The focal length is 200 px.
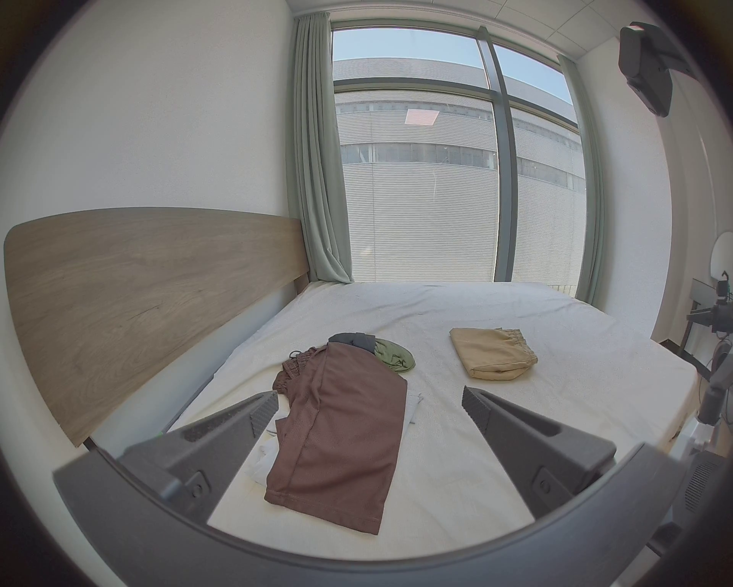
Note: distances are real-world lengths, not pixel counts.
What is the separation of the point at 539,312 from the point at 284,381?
1179 mm

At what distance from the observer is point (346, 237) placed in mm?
1368

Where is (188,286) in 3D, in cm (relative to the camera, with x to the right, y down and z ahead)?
(-50.4, -2.1, 44.4)

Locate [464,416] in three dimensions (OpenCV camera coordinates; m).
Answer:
(0.217, 0.270, 0.365)

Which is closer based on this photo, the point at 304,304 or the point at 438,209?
the point at 304,304

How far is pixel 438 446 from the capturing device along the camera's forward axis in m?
0.306

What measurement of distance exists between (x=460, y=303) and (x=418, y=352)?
0.543m

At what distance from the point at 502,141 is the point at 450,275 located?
1.230 metres

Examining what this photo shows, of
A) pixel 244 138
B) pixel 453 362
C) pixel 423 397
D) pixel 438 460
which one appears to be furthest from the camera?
pixel 244 138

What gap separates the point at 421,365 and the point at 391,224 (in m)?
1.170

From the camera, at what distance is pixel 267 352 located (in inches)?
23.10

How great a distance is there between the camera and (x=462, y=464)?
0.260 m

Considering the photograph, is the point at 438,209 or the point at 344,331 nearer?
the point at 344,331

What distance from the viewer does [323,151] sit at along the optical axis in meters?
1.152

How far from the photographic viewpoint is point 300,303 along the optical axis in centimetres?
102.1

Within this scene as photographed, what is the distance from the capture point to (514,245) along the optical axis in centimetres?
135.0

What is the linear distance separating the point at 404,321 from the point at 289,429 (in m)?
0.609

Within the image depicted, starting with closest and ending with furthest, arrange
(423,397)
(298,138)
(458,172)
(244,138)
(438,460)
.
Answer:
1. (438,460)
2. (423,397)
3. (244,138)
4. (298,138)
5. (458,172)

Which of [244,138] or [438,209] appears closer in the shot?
[244,138]

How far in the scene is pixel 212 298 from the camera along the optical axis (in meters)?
0.536

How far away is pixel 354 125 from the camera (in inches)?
48.93

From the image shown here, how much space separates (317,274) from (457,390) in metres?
1.190

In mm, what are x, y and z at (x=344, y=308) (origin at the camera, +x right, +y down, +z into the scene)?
(-106, 72, 955)
